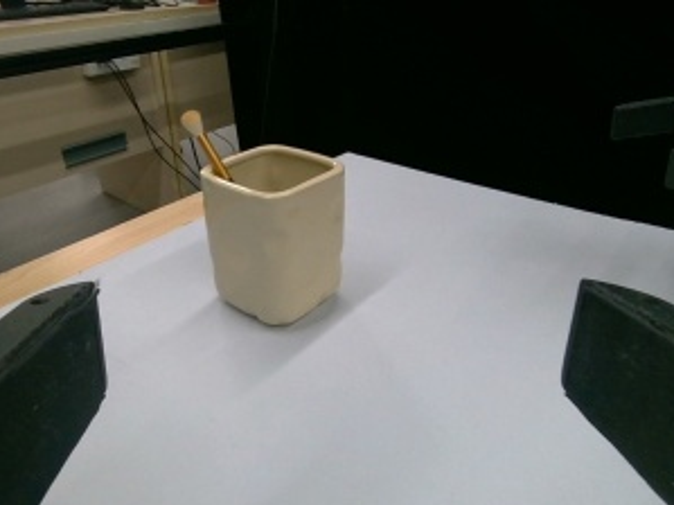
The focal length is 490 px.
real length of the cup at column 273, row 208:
14 cm
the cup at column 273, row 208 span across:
9 cm
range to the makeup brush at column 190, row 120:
32 cm
